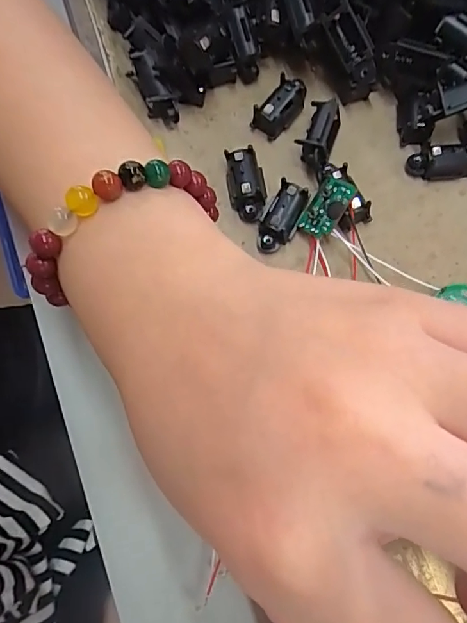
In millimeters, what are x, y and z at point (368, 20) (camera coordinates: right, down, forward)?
(69, -144, 231)

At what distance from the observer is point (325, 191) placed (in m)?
0.22

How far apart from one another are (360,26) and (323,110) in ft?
0.14

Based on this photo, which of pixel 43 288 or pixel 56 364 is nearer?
pixel 43 288

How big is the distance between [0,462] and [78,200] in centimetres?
27.5

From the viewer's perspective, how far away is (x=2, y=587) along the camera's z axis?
0.851ft

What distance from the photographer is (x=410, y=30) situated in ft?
0.75

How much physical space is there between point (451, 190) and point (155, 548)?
8.69 inches

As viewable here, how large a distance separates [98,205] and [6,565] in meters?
0.23

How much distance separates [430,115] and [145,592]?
253 mm

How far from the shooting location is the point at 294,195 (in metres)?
0.23

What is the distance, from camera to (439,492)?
6.9 centimetres

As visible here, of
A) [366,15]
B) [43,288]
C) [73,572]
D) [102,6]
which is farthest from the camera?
[73,572]

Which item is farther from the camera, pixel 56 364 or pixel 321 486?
pixel 56 364

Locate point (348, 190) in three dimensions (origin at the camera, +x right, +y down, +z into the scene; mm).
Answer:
(56, -57, 218)

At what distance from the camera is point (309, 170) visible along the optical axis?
0.24 m

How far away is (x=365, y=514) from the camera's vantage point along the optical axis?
0.07 m

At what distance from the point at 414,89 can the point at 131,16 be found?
151mm

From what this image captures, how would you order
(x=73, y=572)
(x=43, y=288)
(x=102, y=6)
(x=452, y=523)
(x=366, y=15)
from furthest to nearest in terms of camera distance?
(x=73, y=572)
(x=102, y=6)
(x=366, y=15)
(x=43, y=288)
(x=452, y=523)

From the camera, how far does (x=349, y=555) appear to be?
2.88 inches

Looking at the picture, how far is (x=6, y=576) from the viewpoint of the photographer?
0.863 ft

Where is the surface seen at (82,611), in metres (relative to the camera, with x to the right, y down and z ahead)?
(-0.105, 0.218, 0.348)

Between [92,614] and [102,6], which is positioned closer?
[102,6]
